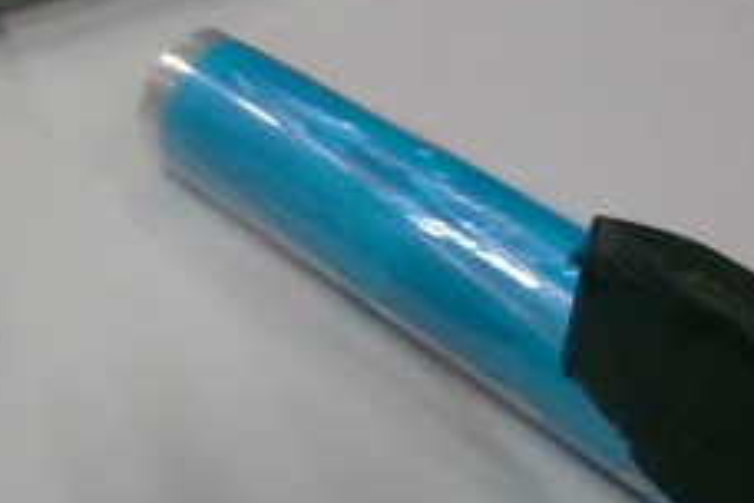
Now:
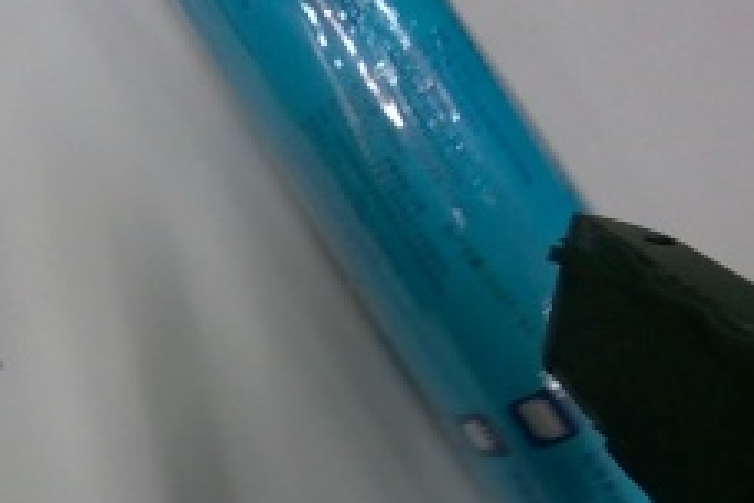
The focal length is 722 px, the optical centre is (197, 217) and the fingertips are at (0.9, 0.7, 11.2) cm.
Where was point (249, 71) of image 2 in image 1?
[342, 248]
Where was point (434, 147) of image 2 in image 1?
[499, 244]
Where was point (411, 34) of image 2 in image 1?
[449, 183]
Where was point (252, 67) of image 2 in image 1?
[344, 243]
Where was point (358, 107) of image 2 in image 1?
[433, 238]
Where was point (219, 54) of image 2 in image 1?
[314, 249]
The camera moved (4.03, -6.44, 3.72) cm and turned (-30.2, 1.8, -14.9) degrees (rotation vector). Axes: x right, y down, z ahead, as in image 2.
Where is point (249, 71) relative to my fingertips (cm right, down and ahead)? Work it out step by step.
Match in image 1: (342, 248)
Lens distortion: small
With the camera's turn undone = (342, 248) rotated by (30.2, -1.8, 14.9) degrees = (373, -116)
Disparity in y = -116 − 71 = -187 px
Pixels from centre = -116 − 217 = -333 px
Depth = (focal length × move down − pixels from centre × move ahead) ÷ disparity = (722 × (-6.44) − (-333) × 3.72) ÷ (-187) = (-4649.68 − (-1238.76)) ÷ (-187) = -3410.92 ÷ (-187) = 18.2 cm
Right of the camera = (x − centre x) × depth ÷ focal length = (249 − 197) × 18.2 ÷ 722 = 1.3 cm
Down from the camera = (y − centre y) × depth ÷ focal length = (71 − 217) × 18.2 ÷ 722 = -3.7 cm
Offset = (right, down, depth) − fingertips = (1.3, -3.7, 18.2) − (0.9, 0.7, 11.2) = (0.4, -4.4, 7.0) cm
Between the fingers? no
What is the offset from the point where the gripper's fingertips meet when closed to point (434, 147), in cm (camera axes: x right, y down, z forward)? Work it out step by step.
Match in image 1: (499, 244)
Lens distortion: small
With the camera's turn undone = (499, 244) rotated by (30.2, -1.8, 14.9) degrees = (535, -73)
Disparity in y = -73 − 147 = -220 px
Pixels from centre = -73 − 217 = -290 px
Depth = (focal length × move down − pixels from centre × move ahead) ÷ disparity = (722 × (-6.44) − (-290) × 3.72) ÷ (-220) = (-4649.68 − (-1078.8)) ÷ (-220) = -3570.88 ÷ (-220) = 16.2 cm
Right of the camera = (x − centre x) × depth ÷ focal length = (434 − 197) × 16.2 ÷ 722 = 5.3 cm
Down from the camera = (y − centre y) × depth ÷ focal length = (147 − 217) × 16.2 ÷ 722 = -1.6 cm
Offset = (right, down, depth) − fingertips = (5.3, -1.6, 16.2) − (0.9, 0.7, 11.2) = (4.4, -2.3, 5.0) cm
Between the fingers? no
